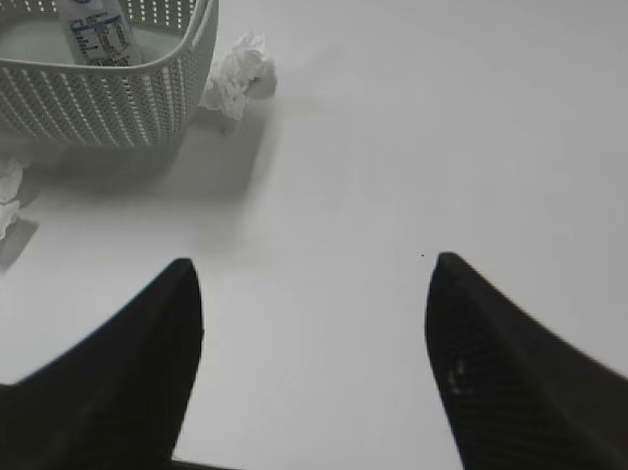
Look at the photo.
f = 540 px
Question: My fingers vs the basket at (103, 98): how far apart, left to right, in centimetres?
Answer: left: 11.9

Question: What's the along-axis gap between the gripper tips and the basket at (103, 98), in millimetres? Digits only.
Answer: 206

